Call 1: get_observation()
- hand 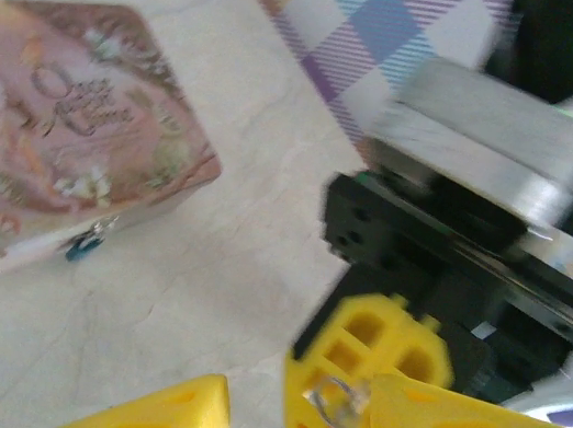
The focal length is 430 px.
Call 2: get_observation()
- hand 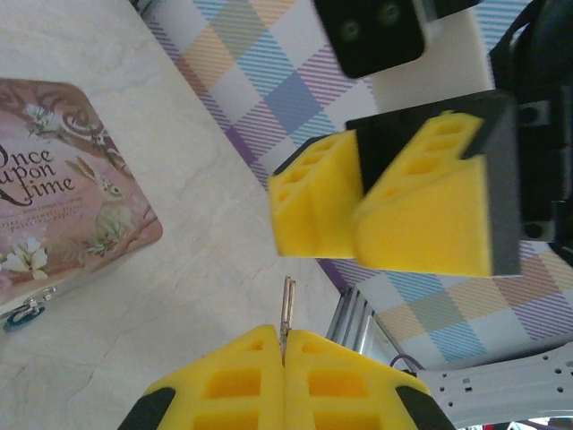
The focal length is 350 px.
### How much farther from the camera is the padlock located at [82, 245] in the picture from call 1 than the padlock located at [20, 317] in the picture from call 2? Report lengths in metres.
0.078 m

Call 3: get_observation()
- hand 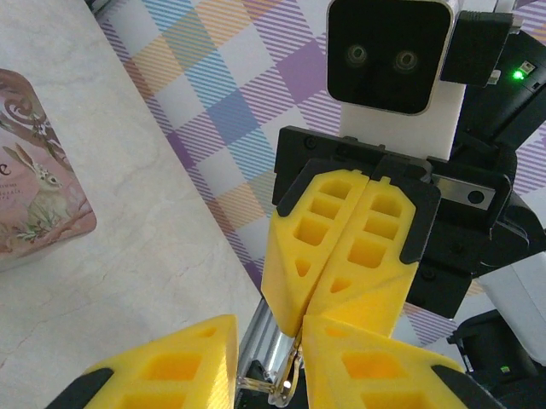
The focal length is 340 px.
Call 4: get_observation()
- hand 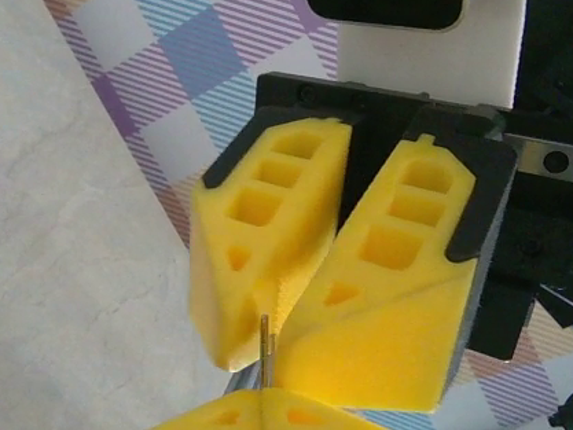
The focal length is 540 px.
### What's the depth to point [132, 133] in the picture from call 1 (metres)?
0.354 m

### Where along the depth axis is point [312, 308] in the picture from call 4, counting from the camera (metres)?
0.092 m

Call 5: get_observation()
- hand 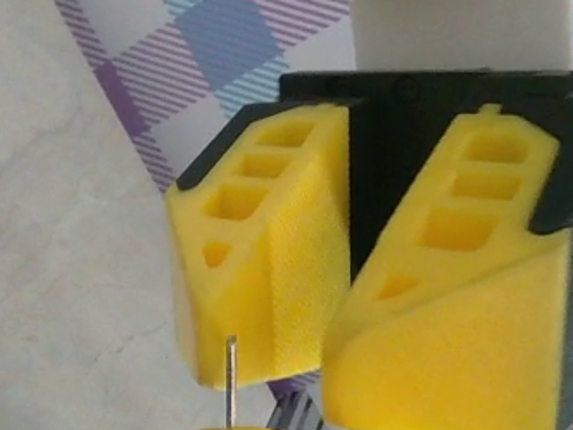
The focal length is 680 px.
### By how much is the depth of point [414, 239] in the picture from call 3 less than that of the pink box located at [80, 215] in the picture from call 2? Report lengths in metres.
0.181 m

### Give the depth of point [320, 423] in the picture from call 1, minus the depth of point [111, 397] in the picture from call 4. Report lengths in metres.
-0.352 m

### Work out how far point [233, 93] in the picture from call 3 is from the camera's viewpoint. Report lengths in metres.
0.690 m

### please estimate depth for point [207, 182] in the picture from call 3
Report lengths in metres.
0.767 m

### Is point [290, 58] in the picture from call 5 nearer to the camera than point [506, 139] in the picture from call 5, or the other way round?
Point [506, 139] in the picture from call 5

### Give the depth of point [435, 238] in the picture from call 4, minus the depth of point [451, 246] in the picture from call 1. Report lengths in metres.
-0.036 m

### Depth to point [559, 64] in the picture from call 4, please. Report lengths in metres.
0.192 m

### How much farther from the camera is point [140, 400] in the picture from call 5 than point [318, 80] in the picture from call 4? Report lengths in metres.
0.380 m

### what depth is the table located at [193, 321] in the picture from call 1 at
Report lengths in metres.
0.419 m

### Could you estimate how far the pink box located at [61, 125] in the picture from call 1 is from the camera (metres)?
0.319 m

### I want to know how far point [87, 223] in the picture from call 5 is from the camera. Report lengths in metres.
0.566 m

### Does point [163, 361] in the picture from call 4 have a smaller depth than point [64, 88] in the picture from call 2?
No

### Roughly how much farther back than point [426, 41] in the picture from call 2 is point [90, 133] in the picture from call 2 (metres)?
0.197 m

